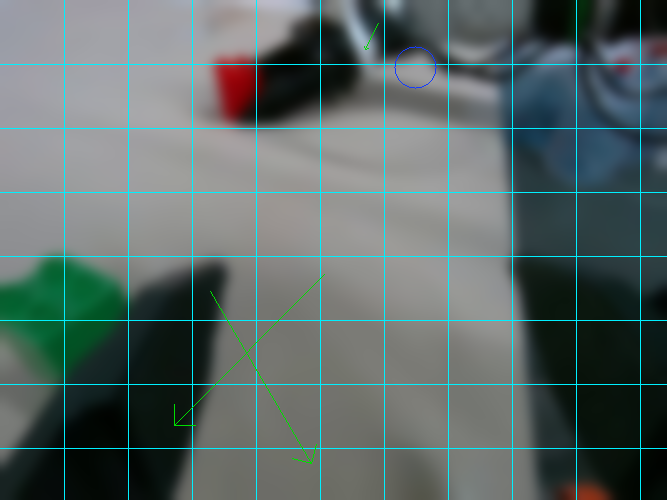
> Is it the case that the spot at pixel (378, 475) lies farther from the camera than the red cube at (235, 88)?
no
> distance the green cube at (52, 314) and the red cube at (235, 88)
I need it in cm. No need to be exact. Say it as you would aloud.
twenty-two centimetres
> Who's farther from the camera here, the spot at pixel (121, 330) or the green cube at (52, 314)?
the green cube at (52, 314)
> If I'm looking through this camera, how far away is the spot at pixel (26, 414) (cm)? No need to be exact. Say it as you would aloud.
fifteen centimetres
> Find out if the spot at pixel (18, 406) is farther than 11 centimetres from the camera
yes
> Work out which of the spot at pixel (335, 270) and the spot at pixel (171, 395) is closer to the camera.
the spot at pixel (171, 395)
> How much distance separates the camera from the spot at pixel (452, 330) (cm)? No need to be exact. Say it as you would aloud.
eighteen centimetres
